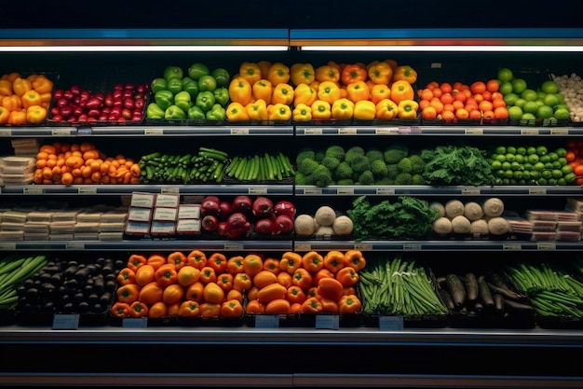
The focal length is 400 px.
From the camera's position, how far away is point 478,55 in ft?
13.0

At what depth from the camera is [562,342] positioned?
10.2 feet

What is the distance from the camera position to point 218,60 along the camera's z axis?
13.2ft

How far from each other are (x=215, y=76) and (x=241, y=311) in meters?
2.15

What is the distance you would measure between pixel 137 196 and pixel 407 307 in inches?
97.0

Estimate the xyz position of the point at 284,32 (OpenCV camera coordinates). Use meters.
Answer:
(-0.05, -1.27, 3.13)

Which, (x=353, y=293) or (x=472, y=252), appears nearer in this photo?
(x=353, y=293)

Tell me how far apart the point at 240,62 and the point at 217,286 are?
7.29 ft

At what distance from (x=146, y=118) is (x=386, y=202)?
7.26 ft

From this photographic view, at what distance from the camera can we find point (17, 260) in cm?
365

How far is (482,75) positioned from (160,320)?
12.4 ft

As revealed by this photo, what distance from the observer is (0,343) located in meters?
3.10

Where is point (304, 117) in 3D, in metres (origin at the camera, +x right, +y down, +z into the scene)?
(0.11, -0.67, 3.48)

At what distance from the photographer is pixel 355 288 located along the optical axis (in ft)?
11.4

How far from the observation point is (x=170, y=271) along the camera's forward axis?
326 centimetres

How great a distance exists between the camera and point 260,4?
3.50 metres

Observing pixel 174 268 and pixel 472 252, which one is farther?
pixel 472 252

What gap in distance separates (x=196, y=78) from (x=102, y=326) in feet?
7.57

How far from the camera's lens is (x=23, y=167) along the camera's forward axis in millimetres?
3465

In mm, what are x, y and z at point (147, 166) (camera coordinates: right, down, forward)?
(-1289, -250, 3584)
